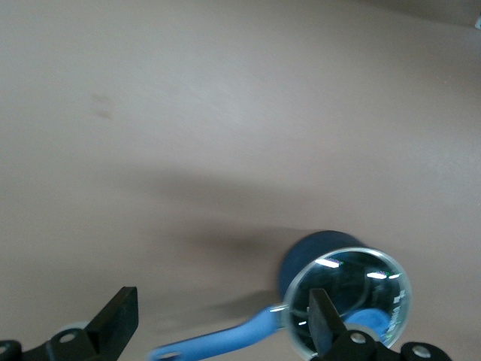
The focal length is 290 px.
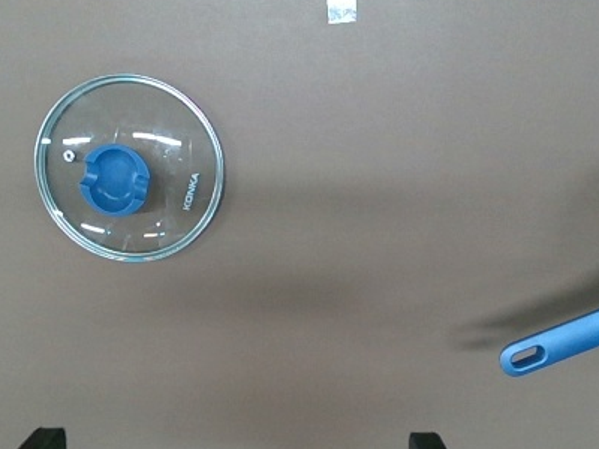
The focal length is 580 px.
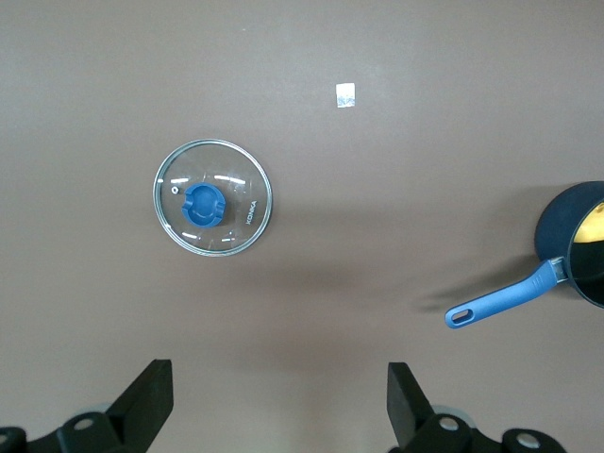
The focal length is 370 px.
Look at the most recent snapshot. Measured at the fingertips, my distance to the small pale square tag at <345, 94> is 16.5 inches.
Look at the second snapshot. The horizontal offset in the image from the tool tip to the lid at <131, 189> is 4.5 inches to the left.
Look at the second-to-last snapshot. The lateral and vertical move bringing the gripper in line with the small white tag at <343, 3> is 2.6 inches to the right and 8.7 inches up.
